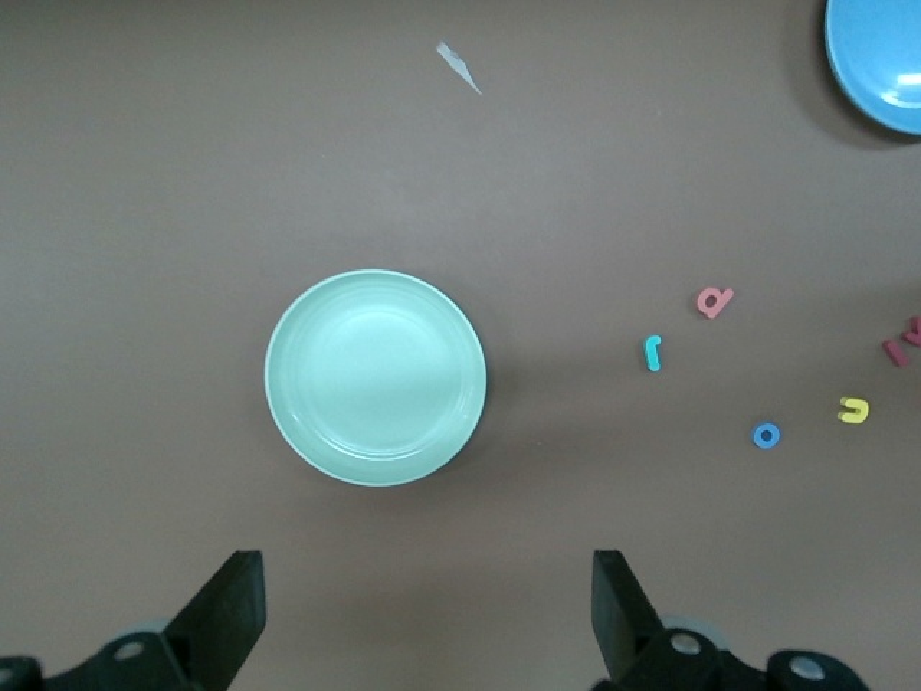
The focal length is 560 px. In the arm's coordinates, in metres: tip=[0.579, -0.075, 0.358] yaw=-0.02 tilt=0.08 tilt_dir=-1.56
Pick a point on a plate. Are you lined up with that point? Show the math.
Plate: pixel (376, 366)
Going straight down, the gripper lands at: (452, 357)
Gap right in the picture ≈ -0.072 m
Gap up in the picture ≈ -0.008 m
Picture right, in the arm's axes = (cos(yaw), sin(yaw)) = (cos(-0.02), sin(-0.02)) = (1.000, -0.020)
Picture up, in the arm's axes = (-sin(yaw), cos(yaw)) = (0.020, 1.000)
Move = gap right * picture right + gap up * picture up = -0.072 * (1.000, -0.020) + (-0.008) * (0.020, 1.000) = (-0.072, -0.007) m
Goal = tip + move = (0.579, -0.075) + (-0.072, -0.007) = (0.507, -0.082) m
Length of the move = sqrt((-0.072)^2 + (-0.007)^2) = 0.072 m
Lined up (within 0.02 m)? 0.072 >= 0.02, so no
